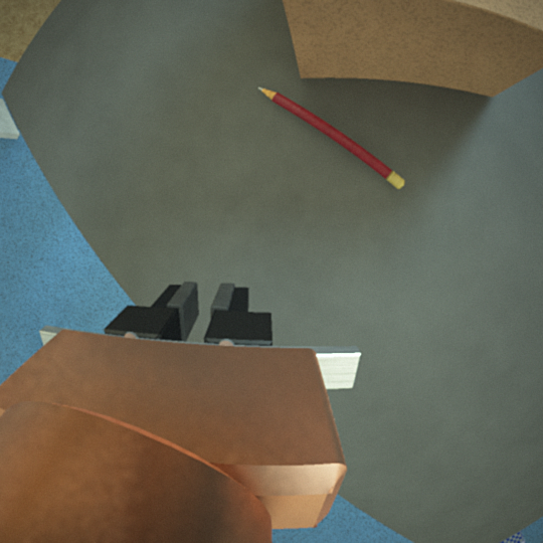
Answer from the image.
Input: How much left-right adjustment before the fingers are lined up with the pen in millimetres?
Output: right 73
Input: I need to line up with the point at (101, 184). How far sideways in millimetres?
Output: left 105
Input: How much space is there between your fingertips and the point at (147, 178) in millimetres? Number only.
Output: 111
